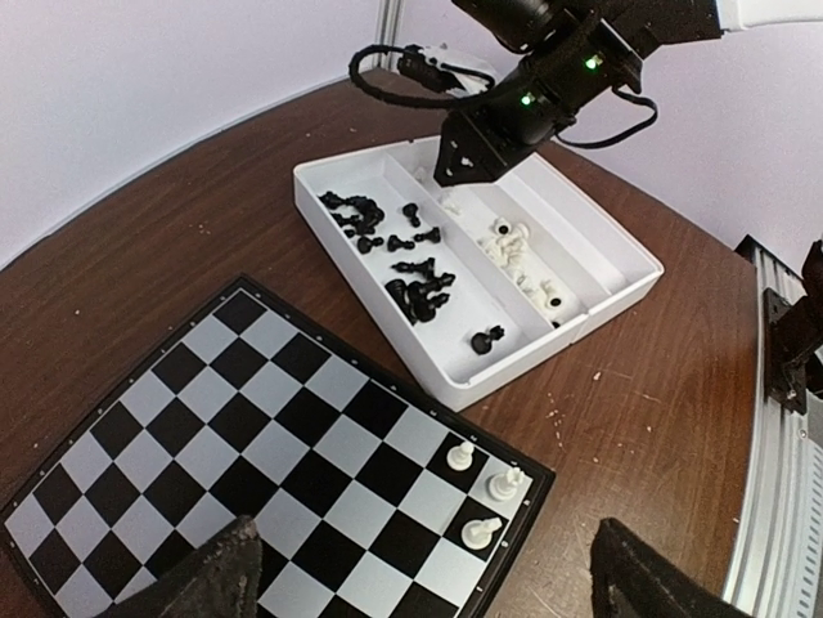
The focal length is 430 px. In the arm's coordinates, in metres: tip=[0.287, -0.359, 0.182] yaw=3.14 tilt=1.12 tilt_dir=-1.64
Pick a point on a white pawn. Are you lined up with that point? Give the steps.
White pawn: at (479, 531)
Where the gripper would land, going straight down: (385, 588)
Gap right in the picture ≈ 0.048 m
Gap up in the picture ≈ 0.031 m
Picture right, in the arm's axes = (cos(yaw), sin(yaw)) = (cos(3.14), sin(3.14)) = (-1.000, 0.002)
Picture up, in the arm's axes = (-sin(yaw), cos(yaw)) = (-0.002, -1.000)
Move = gap right × picture right + gap up × picture up = 0.048 × (-1.000, 0.002) + 0.031 × (-0.002, -1.000) = (-0.048, -0.031) m
Target = tip + move = (0.287, -0.359) + (-0.048, -0.031) = (0.239, -0.390) m
Distance to move = √((-0.048)² + (-0.031)²) = 0.057 m
Lined up (within 0.02 m)? 0.057 ≥ 0.02, so no
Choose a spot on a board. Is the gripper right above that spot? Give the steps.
Board: at (252, 415)
Where the gripper would land, going straight down: (385, 588)
Gap right in the picture ≈ -0.091 m
Gap up in the picture ≈ 0.099 m
Picture right, in the arm's axes = (cos(yaw), sin(yaw)) = (cos(3.14), sin(3.14)) = (-1.000, 0.002)
Picture up, in the arm's axes = (-sin(yaw), cos(yaw)) = (-0.002, -1.000)
Move = gap right × picture right + gap up × picture up = -0.091 × (-1.000, 0.002) + 0.099 × (-0.002, -1.000) = (0.091, -0.099) m
Target = tip + move = (0.287, -0.359) + (0.091, -0.099) = (0.378, -0.458) m
Distance to move = √(0.091² + (-0.099)²) = 0.134 m
Lined up (within 0.02 m)? 0.134 ≥ 0.02, so no
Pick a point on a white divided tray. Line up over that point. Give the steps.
White divided tray: at (607, 267)
Where the gripper would land, going straight down: (385, 588)
Gap right in the picture ≈ 0.218 m
Gap up in the picture ≈ 0.301 m
Picture right, in the arm's axes = (cos(yaw), sin(yaw)) = (cos(3.14), sin(3.14)) = (-1.000, 0.002)
Picture up, in the arm's axes = (-sin(yaw), cos(yaw)) = (-0.002, -1.000)
Move = gap right × picture right + gap up × picture up = 0.218 × (-1.000, 0.002) + 0.301 × (-0.002, -1.000) = (-0.219, -0.301) m
Target = tip + move = (0.287, -0.359) + (-0.219, -0.301) = (0.068, -0.660) m
Distance to move = √((-0.219)² + (-0.301)²) = 0.372 m
Lined up already (within 0.02 m)? 0.372 ≥ 0.02, so no
